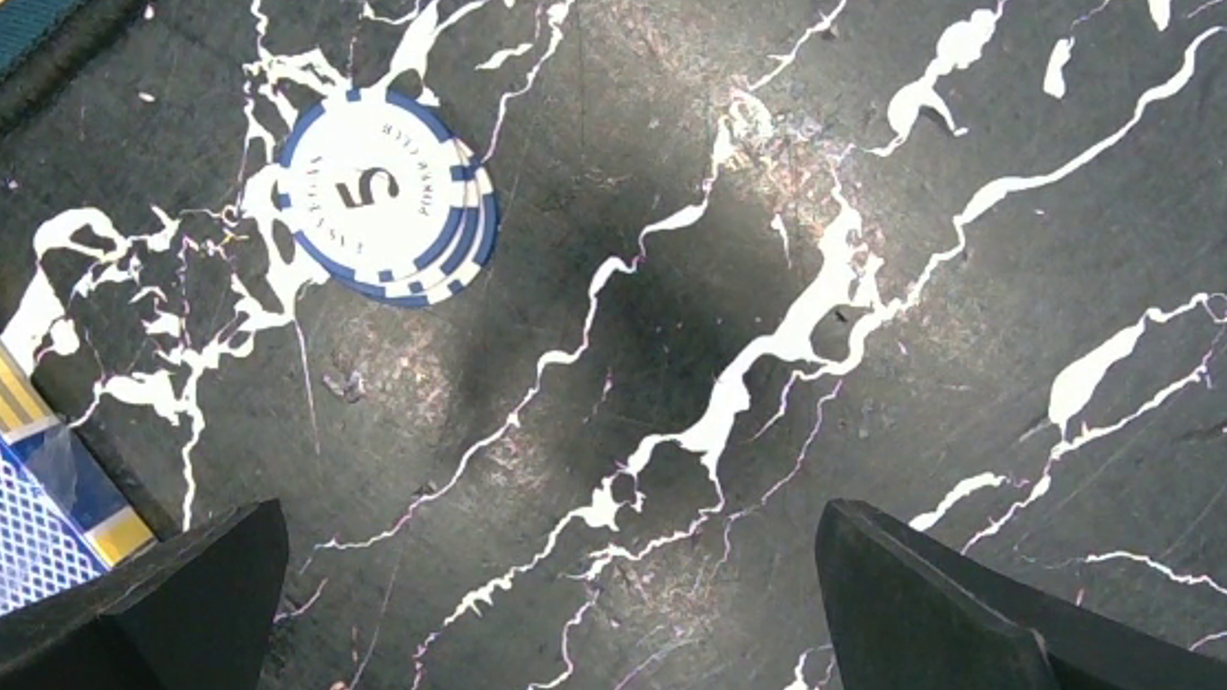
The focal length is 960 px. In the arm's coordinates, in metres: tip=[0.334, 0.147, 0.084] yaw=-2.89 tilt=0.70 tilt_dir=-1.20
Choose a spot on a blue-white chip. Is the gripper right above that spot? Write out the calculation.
Blue-white chip: pixel (375, 188)
Where the gripper would land: (579, 424)
Offset right in the picture ≈ -0.041 m
Offset up in the picture ≈ 0.053 m
Picture right, in the arm's axes = (cos(yaw), sin(yaw)) = (cos(-2.89), sin(-2.89)) = (-0.969, -0.249)
Picture up, in the arm's axes = (-sin(yaw), cos(yaw)) = (0.249, -0.969)
Move = offset right × picture right + offset up × picture up = -0.041 × (-0.969, -0.249) + 0.053 × (0.249, -0.969) = (0.053, -0.041) m
Goal = tip + move = (0.334, 0.147) + (0.053, -0.041) = (0.387, 0.106) m
Distance to move = √(0.053² + (-0.041)²) = 0.067 m
Lined up (within 0.02 m)? 0.067 ≥ 0.02, so no
